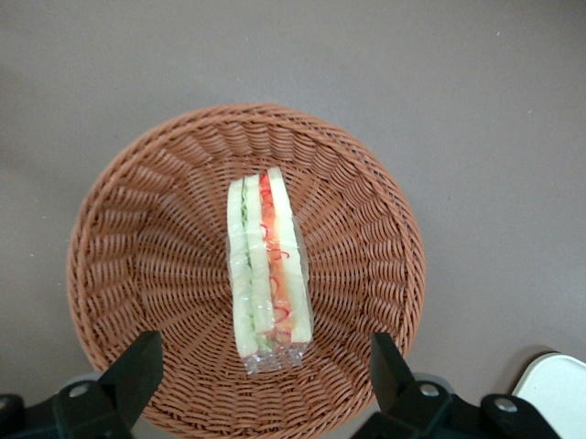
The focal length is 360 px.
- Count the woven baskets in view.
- One basket.
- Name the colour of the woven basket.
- The woven basket is reddish brown.
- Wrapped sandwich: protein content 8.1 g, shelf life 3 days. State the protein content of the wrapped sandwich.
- The wrapped sandwich has a protein content of 8.1 g.
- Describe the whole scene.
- A round woven basket sits on a plain grey surface with a wrapped sandwich lying inside it. Two black gripper fingers reach in from the bottom edge, and part of a smooth white object shows at the lower right.
- Tool tip moves 240 millimetres along its heading. Still short of the tray @ (560, 390) afterwards? (yes/no)
- No
